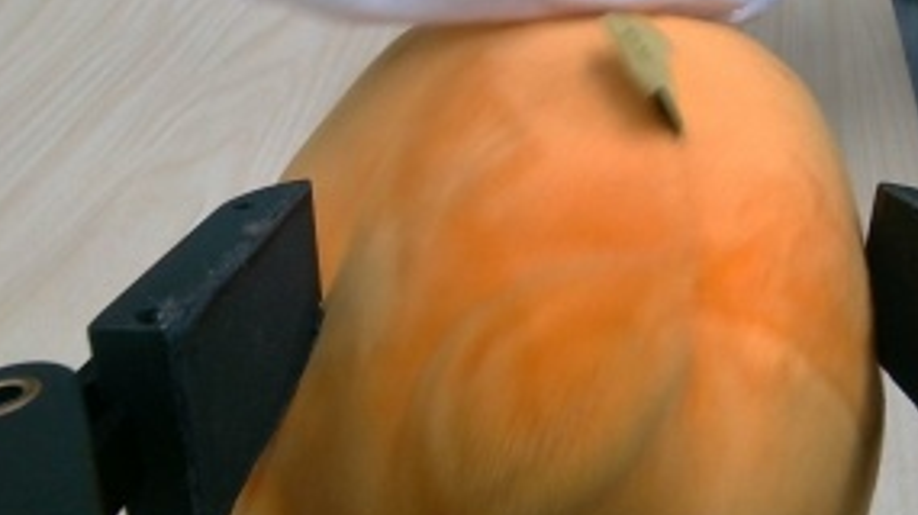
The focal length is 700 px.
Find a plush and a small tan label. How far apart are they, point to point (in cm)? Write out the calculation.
Plush: at (587, 391), depth ~ 7.0 cm
Small tan label: at (645, 46), depth ~ 10.0 cm
Offset across the image ~ 4.1 cm
Depth offset = 10.0 - 7.0 = 3.0 cm
Total distance = sqrt(offset across the image**2 + depth offset**2) = sqrt(4.1**2 + 3.0**2) = 5.1 cm
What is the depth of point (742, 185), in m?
0.08
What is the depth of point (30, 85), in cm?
24.6
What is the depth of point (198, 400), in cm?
6.3
